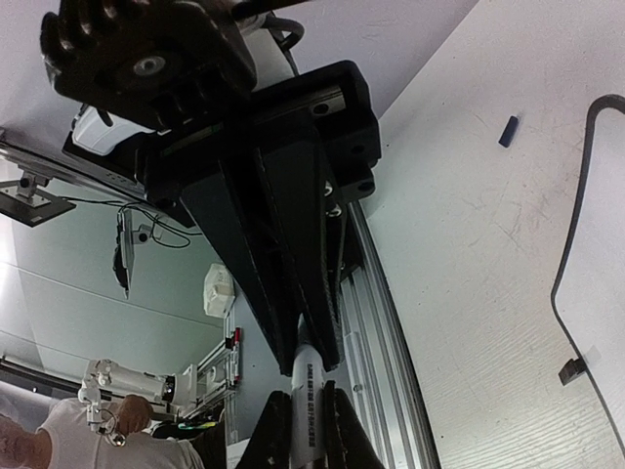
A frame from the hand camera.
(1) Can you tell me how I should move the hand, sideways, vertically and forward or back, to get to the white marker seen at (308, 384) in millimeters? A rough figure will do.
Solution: 2 mm left, 7 mm up, 3 mm forward.
